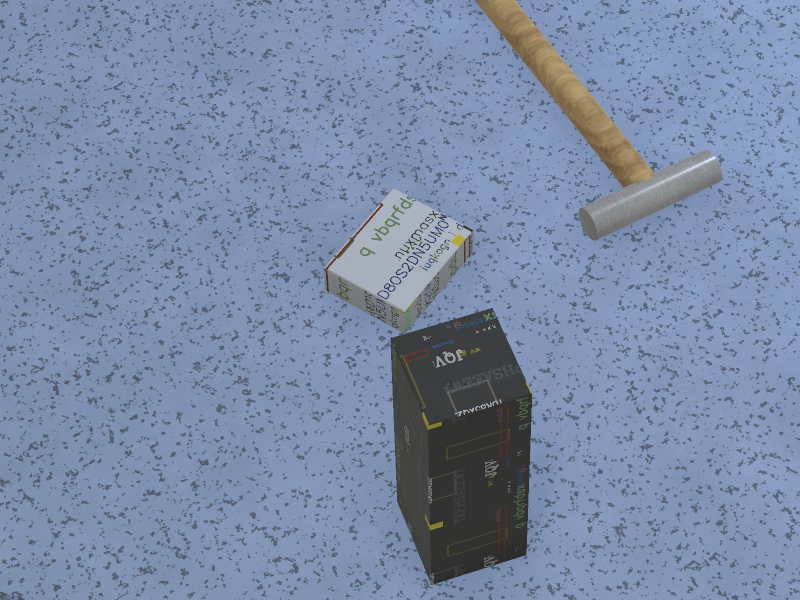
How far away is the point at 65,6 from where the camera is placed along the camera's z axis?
209.7 cm

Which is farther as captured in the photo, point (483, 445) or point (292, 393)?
point (292, 393)

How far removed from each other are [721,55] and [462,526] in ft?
1.693

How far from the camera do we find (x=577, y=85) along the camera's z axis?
6.573 feet

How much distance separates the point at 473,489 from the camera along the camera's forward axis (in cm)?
169.5

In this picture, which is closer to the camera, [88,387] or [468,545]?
[468,545]

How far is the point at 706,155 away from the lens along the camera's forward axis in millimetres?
1958

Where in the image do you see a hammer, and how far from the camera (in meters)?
[601, 133], 1.976 meters

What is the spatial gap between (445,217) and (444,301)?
0.063 metres

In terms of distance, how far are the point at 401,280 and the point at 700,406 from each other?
233 mm

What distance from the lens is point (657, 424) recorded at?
1.849 meters

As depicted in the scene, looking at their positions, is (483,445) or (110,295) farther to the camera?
(110,295)

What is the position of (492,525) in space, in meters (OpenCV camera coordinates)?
(0.062, 0.150, 1.740)

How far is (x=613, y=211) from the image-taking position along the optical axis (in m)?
1.931

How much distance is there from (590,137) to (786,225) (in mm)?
162

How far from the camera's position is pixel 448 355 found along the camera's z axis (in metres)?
1.646

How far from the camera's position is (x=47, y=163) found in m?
2.001

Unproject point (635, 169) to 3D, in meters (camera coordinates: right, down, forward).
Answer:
(0.176, -0.098, 1.953)
